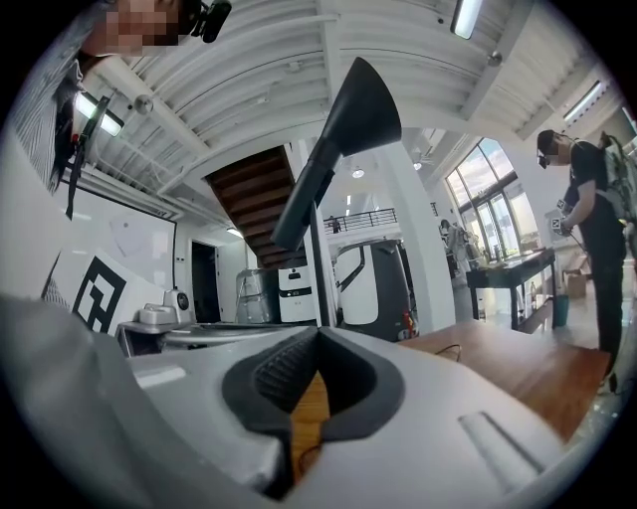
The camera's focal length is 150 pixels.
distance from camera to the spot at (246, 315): 206.7 cm
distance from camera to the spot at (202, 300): 313.4 cm
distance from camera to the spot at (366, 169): 610.6 cm
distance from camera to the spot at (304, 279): 192.8 cm
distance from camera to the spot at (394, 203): 119.0 cm
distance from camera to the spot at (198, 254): 326.6 cm
